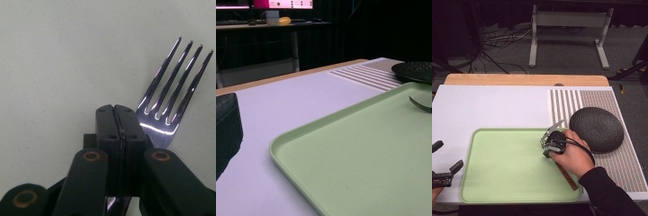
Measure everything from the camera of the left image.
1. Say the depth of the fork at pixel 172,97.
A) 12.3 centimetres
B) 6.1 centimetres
A
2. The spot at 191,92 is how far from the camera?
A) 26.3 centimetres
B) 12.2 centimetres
B
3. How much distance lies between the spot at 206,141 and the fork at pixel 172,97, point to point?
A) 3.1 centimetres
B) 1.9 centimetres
A
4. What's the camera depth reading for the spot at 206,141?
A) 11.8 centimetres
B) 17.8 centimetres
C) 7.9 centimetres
A
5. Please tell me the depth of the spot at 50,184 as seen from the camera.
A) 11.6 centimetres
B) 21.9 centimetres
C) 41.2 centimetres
A
